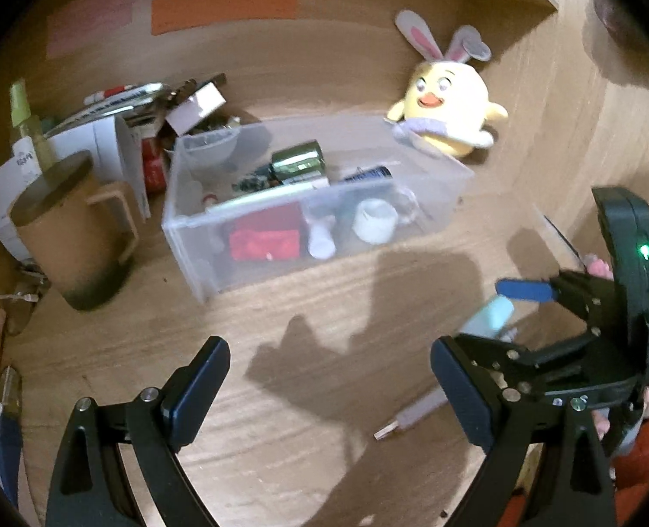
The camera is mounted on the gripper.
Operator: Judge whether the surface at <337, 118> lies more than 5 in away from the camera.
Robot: Yes
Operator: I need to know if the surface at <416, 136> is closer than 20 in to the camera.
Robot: Yes
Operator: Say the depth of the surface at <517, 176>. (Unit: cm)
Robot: It's about 35.1 cm away.
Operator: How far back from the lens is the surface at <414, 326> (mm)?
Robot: It's about 186 mm away.
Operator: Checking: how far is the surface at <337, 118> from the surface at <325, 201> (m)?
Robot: About 0.175 m, straight-line.
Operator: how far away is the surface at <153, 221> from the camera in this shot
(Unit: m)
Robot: 0.252 m from the camera.
